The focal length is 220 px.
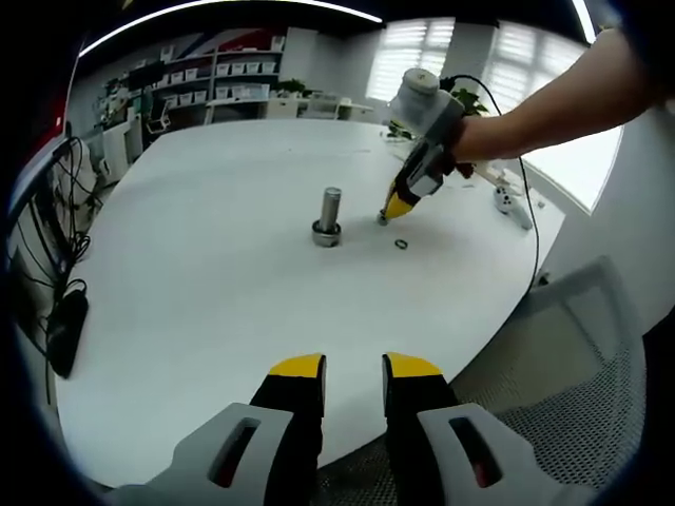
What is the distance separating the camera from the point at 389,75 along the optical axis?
2.838m

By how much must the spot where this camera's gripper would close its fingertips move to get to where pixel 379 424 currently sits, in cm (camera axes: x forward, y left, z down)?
(0.9, -2.4, 7.5)

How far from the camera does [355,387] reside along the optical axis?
0.154 metres

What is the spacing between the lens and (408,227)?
0.344 m

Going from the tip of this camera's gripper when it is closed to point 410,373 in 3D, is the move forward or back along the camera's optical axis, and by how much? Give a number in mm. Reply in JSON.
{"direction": "back", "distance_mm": 38}

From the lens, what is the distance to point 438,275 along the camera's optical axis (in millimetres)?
271

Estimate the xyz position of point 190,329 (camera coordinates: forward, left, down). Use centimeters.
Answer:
(15.3, 14.2, 6.4)

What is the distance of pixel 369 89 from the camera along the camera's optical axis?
10.686ft

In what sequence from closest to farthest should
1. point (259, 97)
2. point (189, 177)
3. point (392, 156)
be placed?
point (189, 177) → point (392, 156) → point (259, 97)

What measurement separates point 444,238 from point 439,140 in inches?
6.96

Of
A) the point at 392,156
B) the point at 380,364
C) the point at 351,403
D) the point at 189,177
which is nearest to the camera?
the point at 351,403

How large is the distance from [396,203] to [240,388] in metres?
0.266

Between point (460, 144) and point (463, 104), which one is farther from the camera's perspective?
point (463, 104)

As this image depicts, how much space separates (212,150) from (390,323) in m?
0.617

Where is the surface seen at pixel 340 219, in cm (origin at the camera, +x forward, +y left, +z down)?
(32.0, 1.5, -5.4)

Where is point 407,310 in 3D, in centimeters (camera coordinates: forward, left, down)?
(22.1, -5.9, 5.5)

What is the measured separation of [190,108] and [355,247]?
544.4cm

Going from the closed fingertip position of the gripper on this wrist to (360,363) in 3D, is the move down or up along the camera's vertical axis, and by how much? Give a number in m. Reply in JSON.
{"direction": "down", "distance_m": 0.037}

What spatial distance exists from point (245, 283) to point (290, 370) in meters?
0.143

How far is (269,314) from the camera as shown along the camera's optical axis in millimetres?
187

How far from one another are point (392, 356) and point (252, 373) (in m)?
0.113

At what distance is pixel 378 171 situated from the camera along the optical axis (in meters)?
0.518

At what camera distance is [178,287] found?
0.590ft

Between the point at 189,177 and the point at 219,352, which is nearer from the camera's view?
the point at 219,352

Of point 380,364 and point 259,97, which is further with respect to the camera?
point 259,97

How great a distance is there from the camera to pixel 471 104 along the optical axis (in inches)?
27.14

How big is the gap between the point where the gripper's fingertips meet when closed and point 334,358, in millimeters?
57
